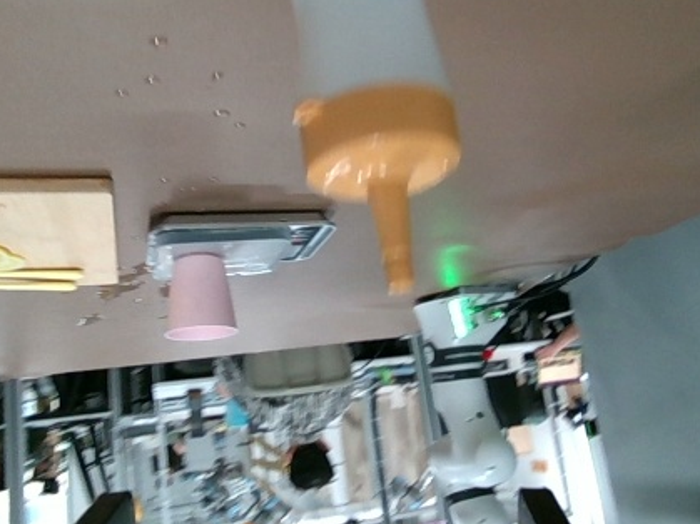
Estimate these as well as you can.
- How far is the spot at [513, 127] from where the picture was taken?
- about 58.7 cm
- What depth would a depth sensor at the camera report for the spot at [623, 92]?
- about 54.5 cm
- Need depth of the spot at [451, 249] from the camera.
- about 101.0 cm
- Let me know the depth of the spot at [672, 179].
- about 80.1 cm
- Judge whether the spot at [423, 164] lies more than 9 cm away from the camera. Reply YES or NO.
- YES
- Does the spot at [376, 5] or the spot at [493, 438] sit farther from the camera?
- the spot at [493, 438]
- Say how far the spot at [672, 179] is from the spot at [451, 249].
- about 33.5 cm
